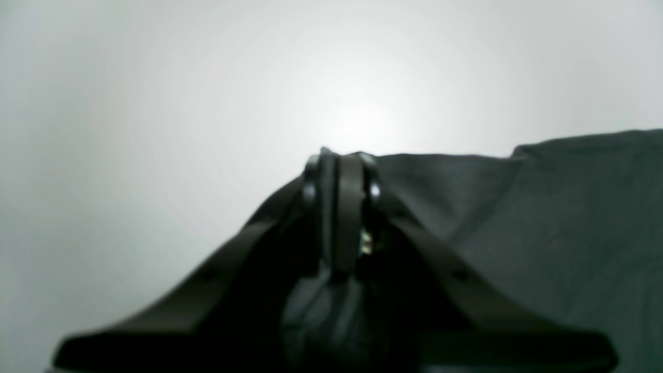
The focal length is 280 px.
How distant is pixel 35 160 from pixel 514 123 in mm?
251

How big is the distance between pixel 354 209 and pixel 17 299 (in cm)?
18.2

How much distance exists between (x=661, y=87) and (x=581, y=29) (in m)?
0.054

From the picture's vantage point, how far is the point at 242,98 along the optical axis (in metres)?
0.147

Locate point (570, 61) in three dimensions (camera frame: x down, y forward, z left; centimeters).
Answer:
(-6.9, 14.9, -12.5)

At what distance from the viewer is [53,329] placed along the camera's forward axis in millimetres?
140

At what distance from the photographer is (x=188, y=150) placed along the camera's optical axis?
145 millimetres

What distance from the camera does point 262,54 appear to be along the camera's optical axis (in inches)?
5.83

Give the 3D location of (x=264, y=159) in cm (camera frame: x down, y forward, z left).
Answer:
(-1.5, 14.5, 3.7)

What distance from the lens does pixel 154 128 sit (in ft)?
0.477

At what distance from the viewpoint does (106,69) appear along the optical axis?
147mm

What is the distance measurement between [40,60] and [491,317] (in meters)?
0.228

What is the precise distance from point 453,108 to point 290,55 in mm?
90

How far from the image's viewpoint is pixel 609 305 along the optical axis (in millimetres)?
139

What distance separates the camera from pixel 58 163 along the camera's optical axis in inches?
5.67

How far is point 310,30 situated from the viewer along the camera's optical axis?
0.149 metres

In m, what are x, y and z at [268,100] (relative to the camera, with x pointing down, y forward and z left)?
(-0.046, 0.147, 0.036)

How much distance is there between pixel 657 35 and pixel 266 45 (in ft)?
0.704
